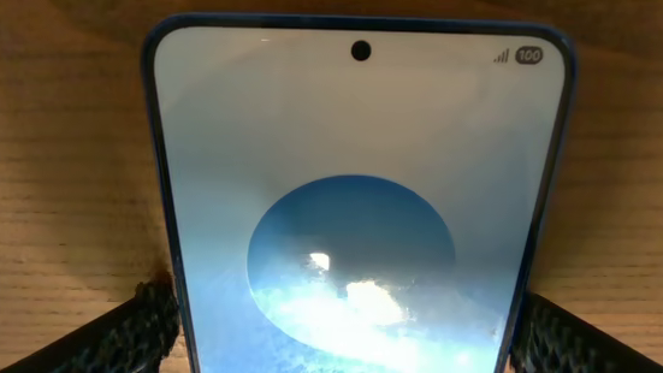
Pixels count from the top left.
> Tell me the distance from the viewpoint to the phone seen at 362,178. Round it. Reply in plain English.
The estimated depth of the phone seen at 362,178 from the camera is 3 inches.
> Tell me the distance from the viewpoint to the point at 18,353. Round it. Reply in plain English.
The estimated depth of the point at 18,353 from the camera is 4 inches.
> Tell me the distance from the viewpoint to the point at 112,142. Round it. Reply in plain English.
The estimated depth of the point at 112,142 from the camera is 3 inches.
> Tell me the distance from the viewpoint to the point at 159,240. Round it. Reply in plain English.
The estimated depth of the point at 159,240 from the camera is 3 inches.
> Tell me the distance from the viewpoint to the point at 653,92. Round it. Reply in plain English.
The estimated depth of the point at 653,92 from the camera is 3 inches.
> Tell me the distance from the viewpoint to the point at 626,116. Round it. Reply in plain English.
The estimated depth of the point at 626,116 from the camera is 3 inches.
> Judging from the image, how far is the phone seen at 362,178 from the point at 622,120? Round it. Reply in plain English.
The vector from the phone seen at 362,178 to the point at 622,120 has a length of 2 inches.
